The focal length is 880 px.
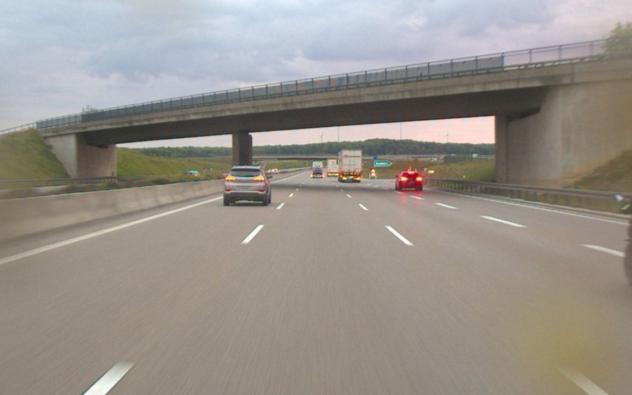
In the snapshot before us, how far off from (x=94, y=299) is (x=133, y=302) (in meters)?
0.55

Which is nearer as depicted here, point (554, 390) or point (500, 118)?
point (554, 390)

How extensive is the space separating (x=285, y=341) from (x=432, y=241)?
1132 cm

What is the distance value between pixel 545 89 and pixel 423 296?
46.9 metres

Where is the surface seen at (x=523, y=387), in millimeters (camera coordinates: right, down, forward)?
(1444, 1258, 6145)

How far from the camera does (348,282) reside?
1178 centimetres

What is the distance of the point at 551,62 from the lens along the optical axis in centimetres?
5518

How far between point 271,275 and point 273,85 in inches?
2451

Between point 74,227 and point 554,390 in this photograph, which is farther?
point 74,227

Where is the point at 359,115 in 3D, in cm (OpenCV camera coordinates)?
(350, -636, 7167)

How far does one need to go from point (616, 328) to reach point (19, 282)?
24.6ft

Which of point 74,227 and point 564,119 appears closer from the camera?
point 74,227

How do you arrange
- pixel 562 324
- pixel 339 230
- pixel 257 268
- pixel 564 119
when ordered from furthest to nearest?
pixel 564 119
pixel 339 230
pixel 257 268
pixel 562 324

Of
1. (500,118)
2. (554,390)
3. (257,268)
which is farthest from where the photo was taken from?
(500,118)

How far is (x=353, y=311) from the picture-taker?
30.9 ft

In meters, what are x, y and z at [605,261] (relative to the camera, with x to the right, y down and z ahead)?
(4.89, 1.03, 14.80)

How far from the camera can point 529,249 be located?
17.0 metres

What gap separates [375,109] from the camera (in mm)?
69434

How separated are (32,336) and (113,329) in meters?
0.71

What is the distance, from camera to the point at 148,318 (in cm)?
886

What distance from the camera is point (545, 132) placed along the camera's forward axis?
55.3 meters

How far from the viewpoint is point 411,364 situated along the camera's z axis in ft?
22.8

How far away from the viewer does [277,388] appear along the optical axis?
6.21 meters
